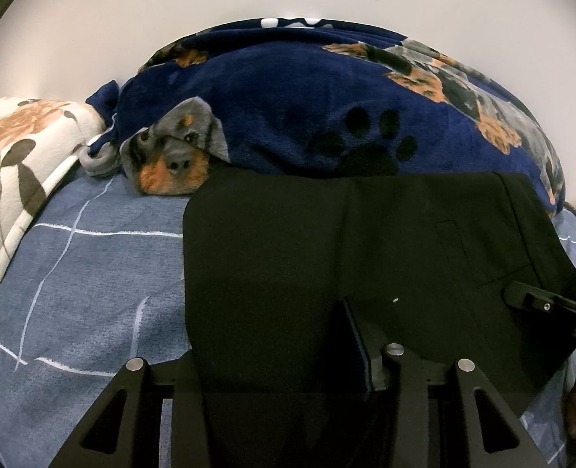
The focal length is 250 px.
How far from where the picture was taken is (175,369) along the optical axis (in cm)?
7.0

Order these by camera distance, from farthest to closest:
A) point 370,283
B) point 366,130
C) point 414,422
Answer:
point 366,130
point 370,283
point 414,422

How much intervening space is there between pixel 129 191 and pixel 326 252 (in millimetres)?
185

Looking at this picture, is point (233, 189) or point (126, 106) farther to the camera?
point (126, 106)

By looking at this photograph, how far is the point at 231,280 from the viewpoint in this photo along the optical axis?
0.370 ft

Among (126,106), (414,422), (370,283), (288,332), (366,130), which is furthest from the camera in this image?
(126,106)

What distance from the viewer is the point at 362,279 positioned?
0.427 ft

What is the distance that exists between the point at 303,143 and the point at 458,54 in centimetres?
33.9

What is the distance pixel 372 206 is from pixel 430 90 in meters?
0.134

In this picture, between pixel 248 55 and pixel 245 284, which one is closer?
pixel 245 284

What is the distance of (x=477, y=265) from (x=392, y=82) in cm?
16.0

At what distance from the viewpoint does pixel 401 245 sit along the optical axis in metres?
0.144

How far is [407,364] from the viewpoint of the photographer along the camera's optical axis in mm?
65

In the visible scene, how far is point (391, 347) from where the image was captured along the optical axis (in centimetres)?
7.4

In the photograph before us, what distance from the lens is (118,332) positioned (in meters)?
0.101

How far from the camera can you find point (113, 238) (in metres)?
0.151

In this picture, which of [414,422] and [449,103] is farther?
[449,103]

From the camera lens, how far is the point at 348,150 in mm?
174

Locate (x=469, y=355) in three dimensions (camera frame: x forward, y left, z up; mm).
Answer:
(99, -103, -69)

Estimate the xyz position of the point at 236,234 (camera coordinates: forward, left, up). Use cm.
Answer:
(12.8, 2.7, 0.0)

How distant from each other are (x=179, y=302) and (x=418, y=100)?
0.226m

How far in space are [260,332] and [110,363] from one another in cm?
8.4

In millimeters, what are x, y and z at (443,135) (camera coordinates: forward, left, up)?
(167, -131, 85)
